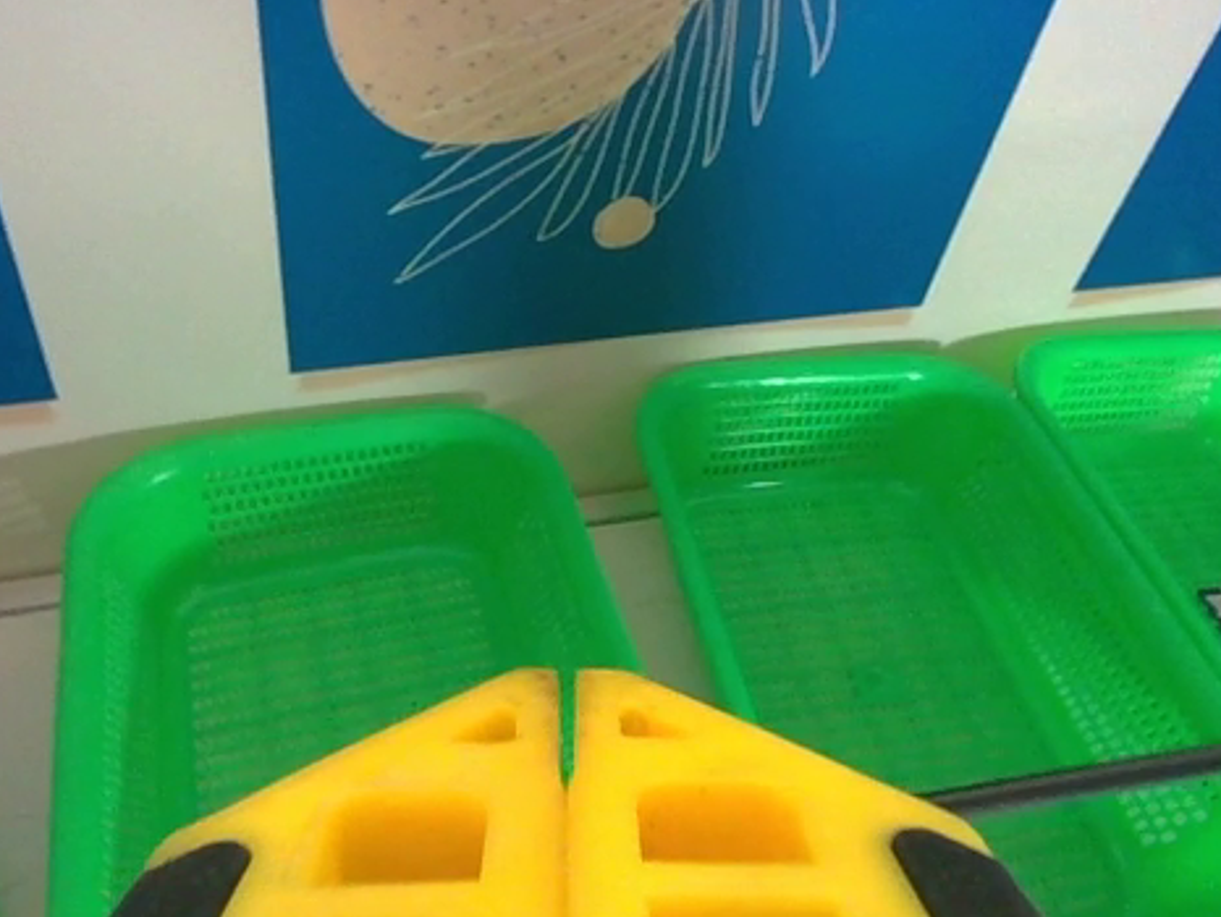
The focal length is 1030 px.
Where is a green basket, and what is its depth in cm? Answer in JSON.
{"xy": [281, 588], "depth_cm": 62.1}
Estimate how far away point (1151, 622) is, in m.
0.562
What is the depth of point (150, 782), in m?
0.504
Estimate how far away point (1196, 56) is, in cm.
60.5
